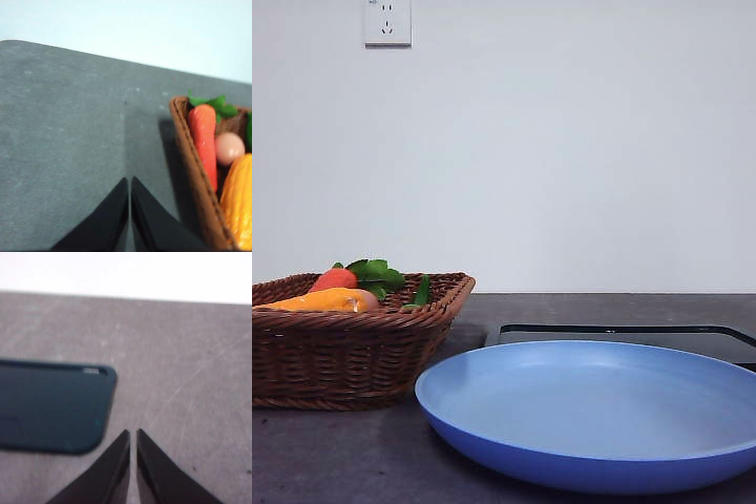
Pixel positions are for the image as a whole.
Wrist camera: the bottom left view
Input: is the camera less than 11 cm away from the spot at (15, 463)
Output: no
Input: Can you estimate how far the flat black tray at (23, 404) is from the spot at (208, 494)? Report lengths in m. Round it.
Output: roughly 0.29 m
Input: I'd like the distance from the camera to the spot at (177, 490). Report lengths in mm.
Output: roughly 72 mm
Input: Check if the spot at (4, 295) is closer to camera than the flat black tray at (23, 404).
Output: no
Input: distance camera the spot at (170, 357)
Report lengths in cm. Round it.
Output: roughly 44 cm
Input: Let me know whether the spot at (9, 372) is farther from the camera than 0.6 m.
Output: no
